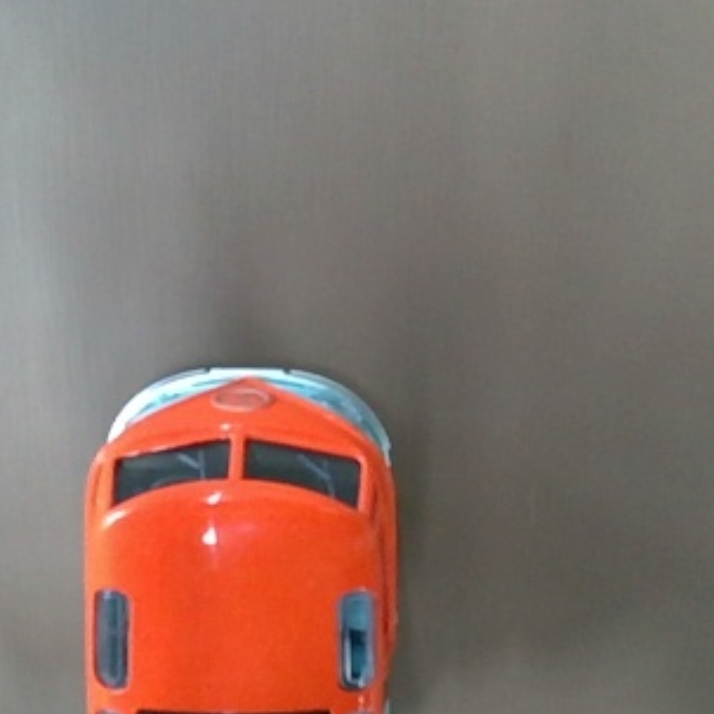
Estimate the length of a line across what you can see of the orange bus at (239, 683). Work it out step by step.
Real size: about 4.2 cm
Endpoints: (88, 683), (385, 683)
Size in the image = 385 - 88 = 297 px
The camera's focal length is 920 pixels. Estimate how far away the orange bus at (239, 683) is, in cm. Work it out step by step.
Depth = focal length * real size / size in the image = 920 * 4.2 / 297 = 13.0 cm
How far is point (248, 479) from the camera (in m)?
0.127
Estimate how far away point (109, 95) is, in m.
0.152
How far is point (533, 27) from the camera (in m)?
0.154
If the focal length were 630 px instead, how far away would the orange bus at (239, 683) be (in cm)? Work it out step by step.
Depth = focal length * real size / size in the image = 630 * 4.2 / 297 = 8.9 cm
